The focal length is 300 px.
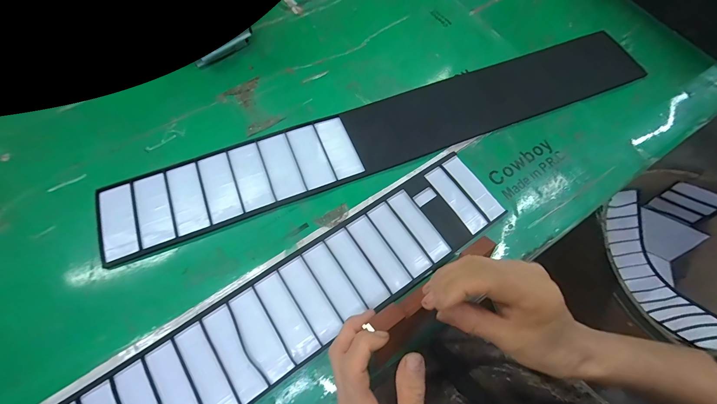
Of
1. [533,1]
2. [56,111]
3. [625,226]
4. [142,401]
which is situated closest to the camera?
[142,401]

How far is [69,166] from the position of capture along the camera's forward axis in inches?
14.58

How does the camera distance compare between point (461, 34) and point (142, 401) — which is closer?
point (142, 401)

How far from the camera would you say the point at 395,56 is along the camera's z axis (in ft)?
1.497

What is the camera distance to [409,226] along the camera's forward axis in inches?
13.58

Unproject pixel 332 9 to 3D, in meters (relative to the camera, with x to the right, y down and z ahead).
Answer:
(-0.041, -0.307, 0.486)

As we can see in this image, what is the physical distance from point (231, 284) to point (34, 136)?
0.331m

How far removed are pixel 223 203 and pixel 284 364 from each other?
0.604ft

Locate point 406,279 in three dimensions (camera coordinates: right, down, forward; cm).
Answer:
(5.2, 8.3, 32.4)

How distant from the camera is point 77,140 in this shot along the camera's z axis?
15.06 inches

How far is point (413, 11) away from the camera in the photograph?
496 mm

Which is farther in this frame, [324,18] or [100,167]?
[324,18]

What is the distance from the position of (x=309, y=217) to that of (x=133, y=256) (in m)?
0.188

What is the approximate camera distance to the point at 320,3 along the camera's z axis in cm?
49.2

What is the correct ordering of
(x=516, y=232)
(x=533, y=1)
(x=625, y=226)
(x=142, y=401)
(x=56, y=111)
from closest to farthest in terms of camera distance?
(x=142, y=401), (x=516, y=232), (x=56, y=111), (x=533, y=1), (x=625, y=226)

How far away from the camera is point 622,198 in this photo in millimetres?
703

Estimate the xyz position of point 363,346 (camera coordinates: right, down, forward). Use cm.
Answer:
(0.3, 9.8, 20.7)

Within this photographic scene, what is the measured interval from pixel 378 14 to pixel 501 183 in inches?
12.95

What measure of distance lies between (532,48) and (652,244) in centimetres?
63.4

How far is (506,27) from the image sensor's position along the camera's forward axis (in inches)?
18.71

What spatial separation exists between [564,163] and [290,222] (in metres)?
0.348

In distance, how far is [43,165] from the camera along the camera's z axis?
0.369m

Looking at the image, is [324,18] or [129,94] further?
[324,18]
